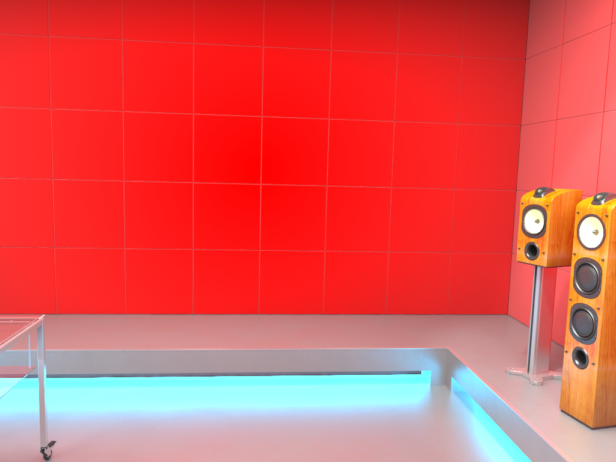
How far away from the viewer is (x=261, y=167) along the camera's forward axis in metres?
3.98

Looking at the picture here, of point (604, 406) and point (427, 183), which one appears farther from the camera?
point (427, 183)

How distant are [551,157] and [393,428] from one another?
85.0 inches

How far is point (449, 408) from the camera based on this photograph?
312cm

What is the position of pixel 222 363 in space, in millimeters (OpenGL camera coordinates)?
(-531, -822, -3307)

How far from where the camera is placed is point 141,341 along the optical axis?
3.41 metres

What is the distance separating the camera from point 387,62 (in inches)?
157

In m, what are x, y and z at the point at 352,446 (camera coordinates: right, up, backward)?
(0.22, -1.07, -2.67)

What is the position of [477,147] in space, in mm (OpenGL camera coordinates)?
(1313, 644, -4123)

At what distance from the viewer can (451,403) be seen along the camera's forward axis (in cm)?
319

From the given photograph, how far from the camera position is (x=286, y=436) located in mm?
2744

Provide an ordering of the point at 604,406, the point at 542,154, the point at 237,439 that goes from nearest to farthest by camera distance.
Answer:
the point at 604,406, the point at 237,439, the point at 542,154

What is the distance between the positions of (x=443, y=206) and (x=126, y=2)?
2.76m

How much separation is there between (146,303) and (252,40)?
6.89ft

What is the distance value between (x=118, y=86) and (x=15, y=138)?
821mm

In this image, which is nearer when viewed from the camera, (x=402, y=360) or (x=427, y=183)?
(x=402, y=360)

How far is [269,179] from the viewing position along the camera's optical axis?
4.00m

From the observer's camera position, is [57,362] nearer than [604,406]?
No

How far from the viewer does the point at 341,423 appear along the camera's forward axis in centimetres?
291

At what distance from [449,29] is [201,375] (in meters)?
3.06

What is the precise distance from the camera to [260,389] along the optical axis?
131 inches

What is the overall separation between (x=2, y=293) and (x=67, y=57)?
70.0 inches

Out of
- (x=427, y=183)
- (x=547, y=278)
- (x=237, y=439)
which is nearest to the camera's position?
(x=237, y=439)
